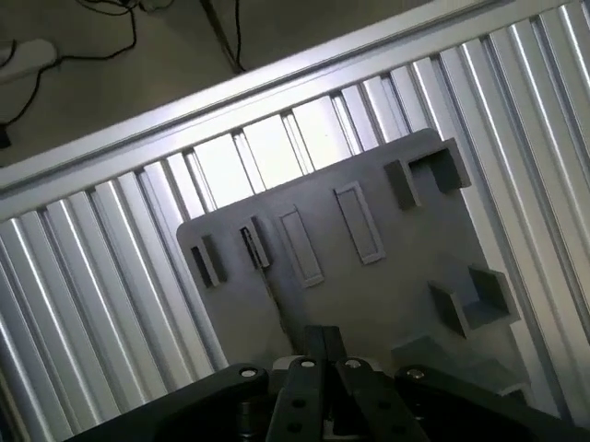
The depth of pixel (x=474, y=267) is 10 inches.
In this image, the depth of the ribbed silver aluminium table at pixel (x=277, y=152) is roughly 11 inches.
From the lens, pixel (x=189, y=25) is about 44 inches away.
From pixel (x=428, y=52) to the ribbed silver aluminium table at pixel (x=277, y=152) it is 5 inches.
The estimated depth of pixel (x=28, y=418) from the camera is 11 inches.
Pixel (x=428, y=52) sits 11 inches from the camera.
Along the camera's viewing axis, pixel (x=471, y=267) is 11 inches out.
